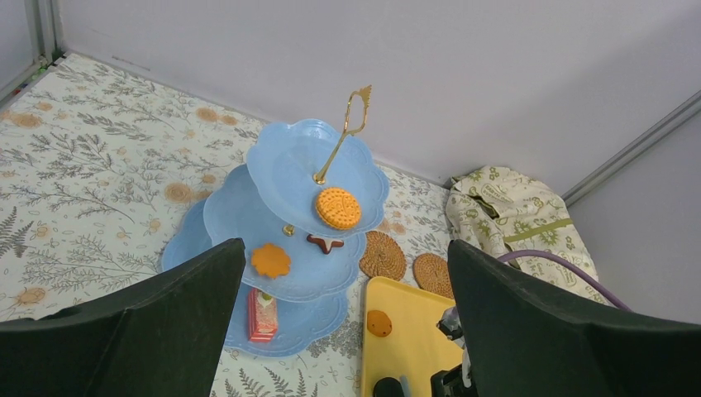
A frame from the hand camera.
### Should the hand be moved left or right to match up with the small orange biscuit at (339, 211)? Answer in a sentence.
With respect to the fingers, the small orange biscuit at (339, 211) is located on the left.

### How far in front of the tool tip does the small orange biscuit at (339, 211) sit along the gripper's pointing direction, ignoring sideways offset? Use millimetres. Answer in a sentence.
Measured along the approach axis, the fingertips are short of the small orange biscuit at (339, 211) by 136 mm.

